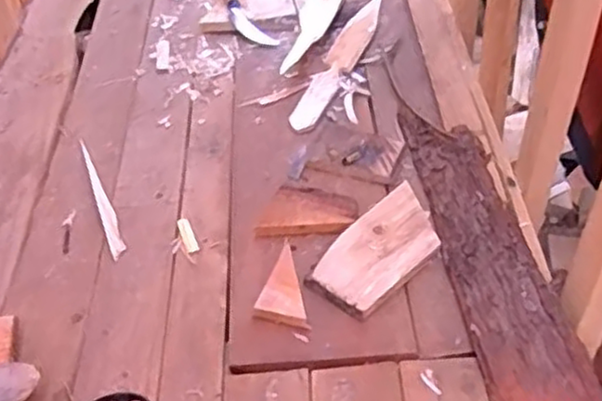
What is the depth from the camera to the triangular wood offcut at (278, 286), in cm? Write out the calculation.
Edge pixels: (284, 241), (303, 330)
Real size across the view: about 9.9 cm
Size in pixels = sqrt((303 - 284)^2 + (330 - 241)^2) = 91 px
Focal length: about 720 px
Depth = focal length * real size / size in pixels = 720 * 9.9 / 91 = 78.3 cm
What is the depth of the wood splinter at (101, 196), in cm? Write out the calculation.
Edge pixels: (81, 140), (117, 259)
Real size across the view: about 15.7 cm
Size in pixels = sqrt((117 - 81)^2 + (259 - 140)^2) = 124 px
Depth = focal length * real size / size in pixels = 720 * 15.7 / 124 = 91.2 cm
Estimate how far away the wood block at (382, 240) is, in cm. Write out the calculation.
Edge pixels: (328, 298), (427, 210)
Real size across the view: about 15.0 cm
Size in pixels = sqrt((427 - 328)^2 + (298 - 210)^2) = 132 px
Depth = focal length * real size / size in pixels = 720 * 15.0 / 132 = 81.8 cm
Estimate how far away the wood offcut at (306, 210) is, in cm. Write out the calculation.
Edge pixels: (259, 214), (358, 214)
Real size across the view: about 12.0 cm
Size in pixels = 358 - 259 = 99 px
Depth = focal length * real size / size in pixels = 720 * 12.0 / 99 = 87.3 cm
